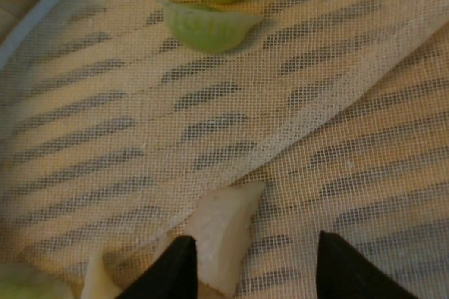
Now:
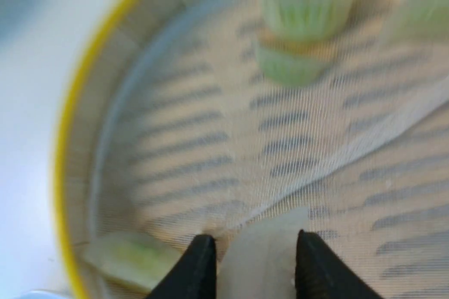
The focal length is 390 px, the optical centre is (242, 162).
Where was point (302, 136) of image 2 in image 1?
[233, 113]
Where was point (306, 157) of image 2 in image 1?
[239, 141]
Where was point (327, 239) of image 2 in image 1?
[275, 250]
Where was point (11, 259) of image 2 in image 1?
out of view
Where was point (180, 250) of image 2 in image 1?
[72, 284]
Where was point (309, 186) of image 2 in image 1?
[244, 179]
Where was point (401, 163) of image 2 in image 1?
[365, 137]
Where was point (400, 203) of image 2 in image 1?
[368, 192]
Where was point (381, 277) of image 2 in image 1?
hidden
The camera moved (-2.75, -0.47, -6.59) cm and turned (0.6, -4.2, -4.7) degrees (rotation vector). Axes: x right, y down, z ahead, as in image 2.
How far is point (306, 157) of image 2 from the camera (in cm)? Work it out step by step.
Same point in image 1: (239, 141)
Lens distortion: small
Without the rotation = (239, 141) rotated by (-0.6, 4.2, 4.7) degrees = (269, 146)
Disparity in x = 269 - 306 = -37 px
Pixels from centre = 269 - 242 = 27 px
Depth = (focal length · move right - pixels from centre · move ahead) / disparity = (390 · (-2.75) - 27 · (-6.59)) / (-37) = (-1072.5 - (-177.93)) / (-37) = -894.57 / (-37) = 24.2 cm
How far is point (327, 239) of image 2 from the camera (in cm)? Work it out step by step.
Same point in image 1: (275, 250)
Lens distortion: small
Without the rotation = (275, 250) rotated by (-0.6, 4.2, 4.7) degrees = (297, 259)
Disparity in x = 297 - 327 = -30 px
Pixels from centre = 297 - 242 = 55 px
Depth = (focal length · move right - pixels from centre · move ahead) / disparity = (390 · (-2.75) - 55 · (-6.59)) / (-30) = (-1072.5 - (-362.45)) / (-30) = -710.05 / (-30) = 23.7 cm
